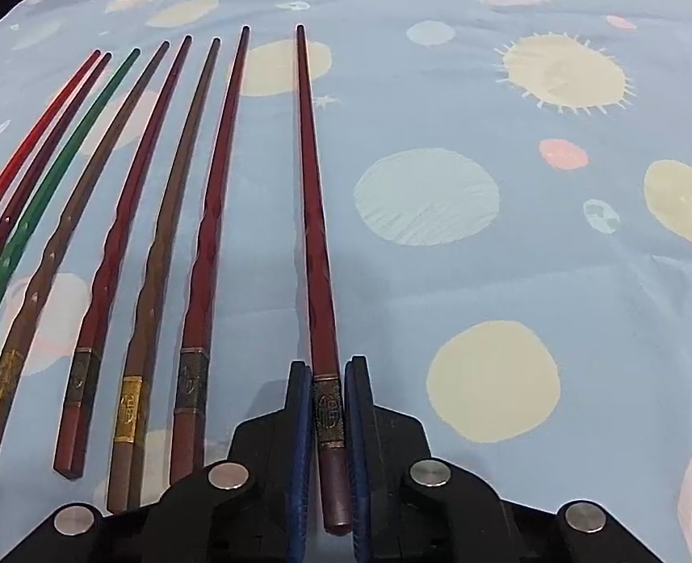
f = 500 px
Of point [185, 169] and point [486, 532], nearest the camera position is point [486, 532].
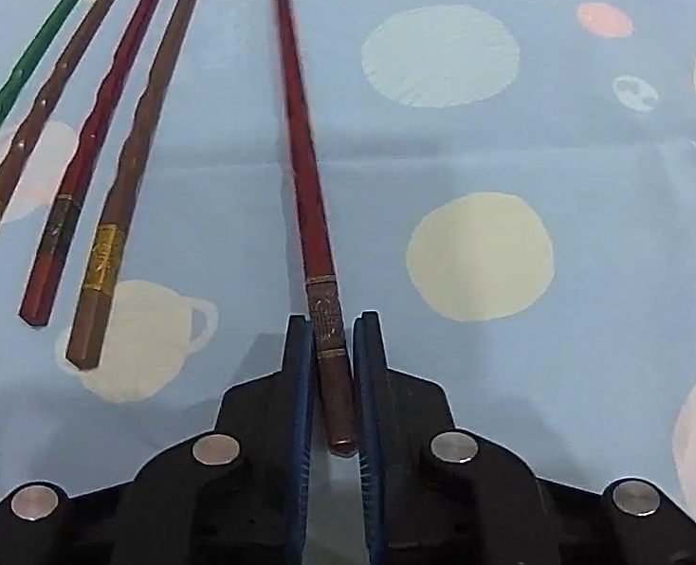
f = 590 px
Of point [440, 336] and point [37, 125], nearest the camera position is point [440, 336].
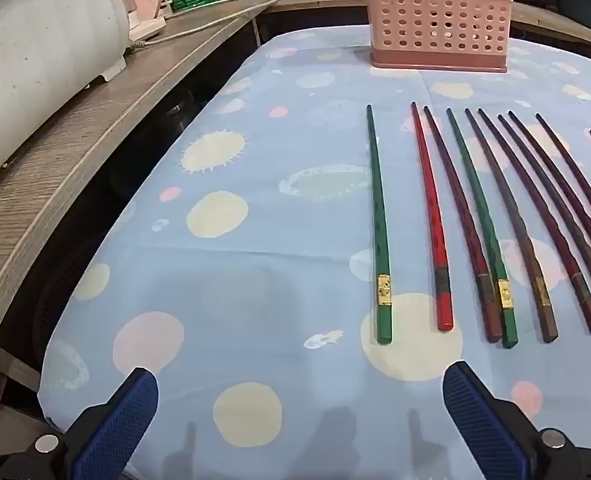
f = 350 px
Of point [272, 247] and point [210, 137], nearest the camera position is point [272, 247].
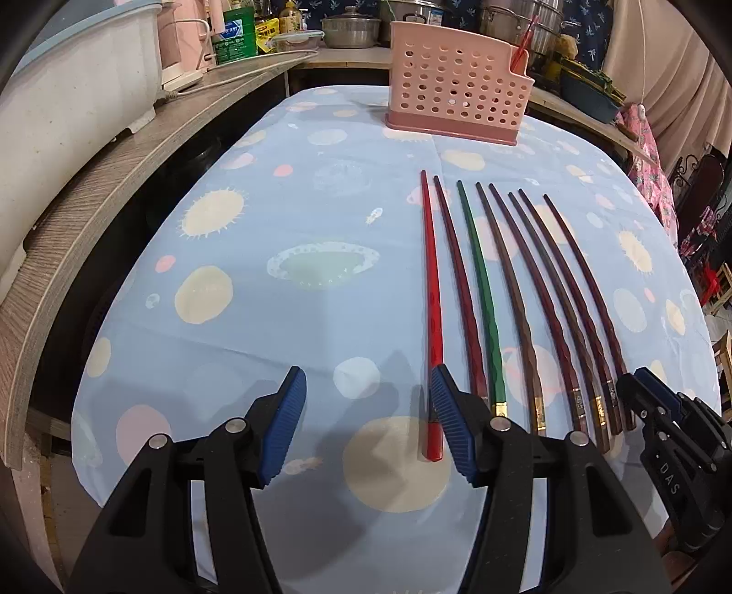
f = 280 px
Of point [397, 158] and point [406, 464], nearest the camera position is point [406, 464].
